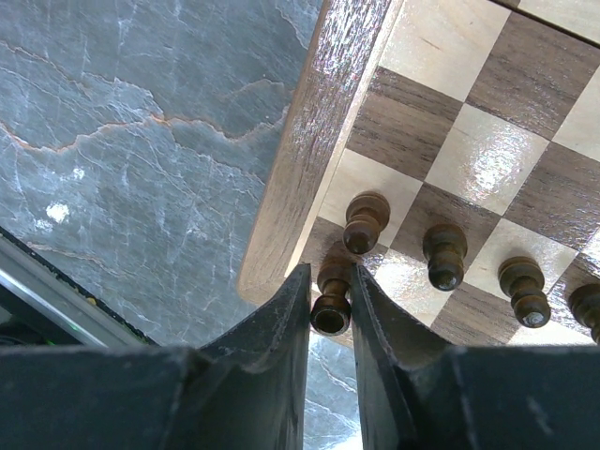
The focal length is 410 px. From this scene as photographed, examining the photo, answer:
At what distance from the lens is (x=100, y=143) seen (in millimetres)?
202

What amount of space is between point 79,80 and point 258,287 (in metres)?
0.124

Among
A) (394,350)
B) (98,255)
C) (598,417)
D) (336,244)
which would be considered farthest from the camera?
(98,255)

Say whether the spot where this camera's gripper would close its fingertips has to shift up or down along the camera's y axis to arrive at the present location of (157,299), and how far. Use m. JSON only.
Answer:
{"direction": "down", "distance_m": 0.024}

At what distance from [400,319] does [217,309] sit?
152 millimetres

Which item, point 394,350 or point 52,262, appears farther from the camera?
point 52,262

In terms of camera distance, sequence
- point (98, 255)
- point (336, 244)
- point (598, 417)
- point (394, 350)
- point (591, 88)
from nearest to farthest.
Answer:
1. point (598, 417)
2. point (394, 350)
3. point (591, 88)
4. point (336, 244)
5. point (98, 255)

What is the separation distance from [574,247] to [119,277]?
0.223m

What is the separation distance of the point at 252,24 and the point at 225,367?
15.1cm

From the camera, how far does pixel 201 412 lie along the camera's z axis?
0.038 metres

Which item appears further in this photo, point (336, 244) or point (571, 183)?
point (336, 244)

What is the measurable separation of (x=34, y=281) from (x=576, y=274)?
0.292m

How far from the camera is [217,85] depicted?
0.572ft

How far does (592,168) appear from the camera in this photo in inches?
4.82

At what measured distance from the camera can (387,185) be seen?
145mm

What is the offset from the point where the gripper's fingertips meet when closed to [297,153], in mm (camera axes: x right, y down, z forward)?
(-12, -44, 1)

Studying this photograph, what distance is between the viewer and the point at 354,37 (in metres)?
0.128

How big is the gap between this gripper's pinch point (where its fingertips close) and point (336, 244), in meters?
0.016

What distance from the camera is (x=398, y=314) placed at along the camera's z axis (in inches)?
3.73

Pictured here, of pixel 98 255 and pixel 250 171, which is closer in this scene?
pixel 250 171

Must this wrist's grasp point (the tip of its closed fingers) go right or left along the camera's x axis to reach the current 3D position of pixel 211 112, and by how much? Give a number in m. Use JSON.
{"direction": "left", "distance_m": 0.050}

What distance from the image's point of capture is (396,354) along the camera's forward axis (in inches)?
2.75

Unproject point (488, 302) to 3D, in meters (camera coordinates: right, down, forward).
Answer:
(0.074, 0.030, 0.152)

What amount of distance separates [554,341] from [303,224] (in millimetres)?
110

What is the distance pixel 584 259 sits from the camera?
0.135 metres

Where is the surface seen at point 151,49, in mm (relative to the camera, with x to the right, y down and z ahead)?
(-62, -74, 176)

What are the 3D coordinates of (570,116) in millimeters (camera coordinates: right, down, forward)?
(85, -34, 119)
